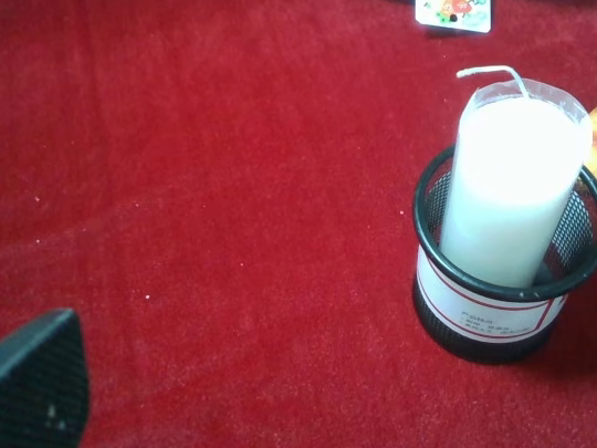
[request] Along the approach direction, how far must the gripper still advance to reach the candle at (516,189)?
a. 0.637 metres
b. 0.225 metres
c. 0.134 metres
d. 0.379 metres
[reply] c
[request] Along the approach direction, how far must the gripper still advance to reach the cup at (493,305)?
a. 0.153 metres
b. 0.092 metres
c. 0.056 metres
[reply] a
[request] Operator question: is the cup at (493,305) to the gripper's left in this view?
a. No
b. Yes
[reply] a
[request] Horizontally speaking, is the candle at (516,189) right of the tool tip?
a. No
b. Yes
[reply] b
